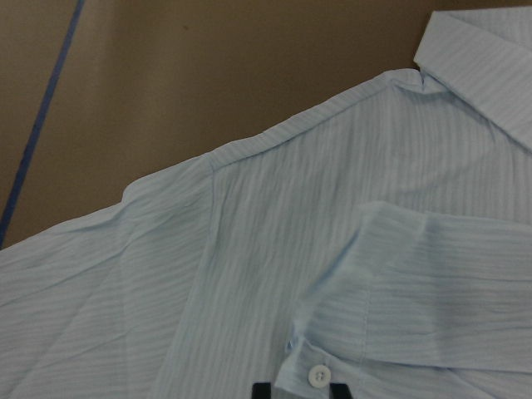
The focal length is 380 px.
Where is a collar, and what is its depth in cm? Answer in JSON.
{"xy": [474, 50], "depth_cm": 24.5}
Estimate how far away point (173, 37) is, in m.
0.323
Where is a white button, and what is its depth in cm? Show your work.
Pixel: (320, 373)
Edges: (308, 376), (330, 376)
Size in pixels = 330 - 308 = 22 px
Physical size ≈ 1.2 cm
Distance from the camera = focal length × physical size / size in pixels = 380 × 1.2 / 22 = 20.7 cm
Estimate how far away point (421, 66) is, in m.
0.254
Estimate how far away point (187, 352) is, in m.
0.241
